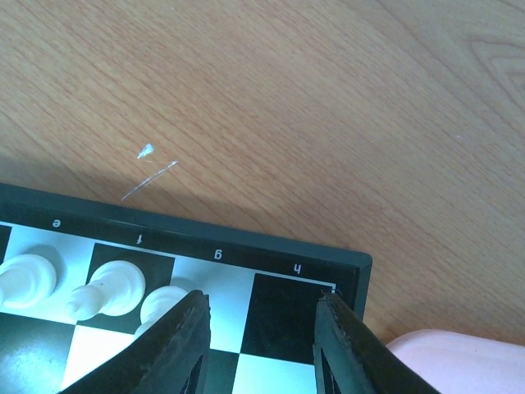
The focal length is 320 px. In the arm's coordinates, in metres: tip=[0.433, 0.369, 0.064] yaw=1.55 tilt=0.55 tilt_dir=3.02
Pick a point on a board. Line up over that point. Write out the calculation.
Board: pixel (265, 282)
Going straight down, the gripper lands at: (261, 290)
Offset right in the picture: about 0.001 m
Offset up in the picture: about 0.003 m
Picture right, in the arm's axes = (cos(yaw), sin(yaw)) = (cos(1.55), sin(1.55)) = (0.021, 1.000)
Picture up, in the arm's axes = (-sin(yaw), cos(yaw)) = (-1.000, 0.021)
Move = offset right * picture right + offset up * picture up = 0.001 * (0.021, 1.000) + 0.003 * (-1.000, 0.021) = (-0.003, 0.001) m
New position = tip + move = (0.433, 0.369) + (-0.003, 0.001) = (0.430, 0.370) m
Length of the move = sqrt((-0.003)^2 + 0.001^2) = 0.003 m
Lined up to begin with (within 0.02 m)? 0.003 < 0.02, so yes
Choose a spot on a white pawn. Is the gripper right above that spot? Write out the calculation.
White pawn: pixel (116, 289)
Going straight down, the gripper lands at: (261, 290)
Offset right in the picture: about -0.050 m
Offset up in the picture: about 0.004 m
Picture right, in the arm's axes = (cos(yaw), sin(yaw)) = (cos(1.55), sin(1.55)) = (0.021, 1.000)
Picture up, in the arm's axes = (-sin(yaw), cos(yaw)) = (-1.000, 0.021)
Move = offset right * picture right + offset up * picture up = -0.050 * (0.021, 1.000) + 0.004 * (-1.000, 0.021) = (-0.005, -0.050) m
New position = tip + move = (0.433, 0.369) + (-0.005, -0.050) = (0.428, 0.319) m
Length of the move = sqrt((-0.005)^2 + (-0.050)^2) = 0.050 m
Lined up (within 0.02 m)? 0.050 >= 0.02, so no
